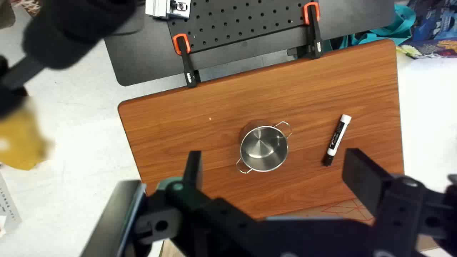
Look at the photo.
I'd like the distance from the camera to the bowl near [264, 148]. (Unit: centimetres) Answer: 57.8 centimetres
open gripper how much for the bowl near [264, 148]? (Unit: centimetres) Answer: 10.3 centimetres
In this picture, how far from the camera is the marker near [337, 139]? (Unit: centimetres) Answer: 58.2 centimetres
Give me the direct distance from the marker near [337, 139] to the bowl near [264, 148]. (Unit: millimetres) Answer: 164 millimetres
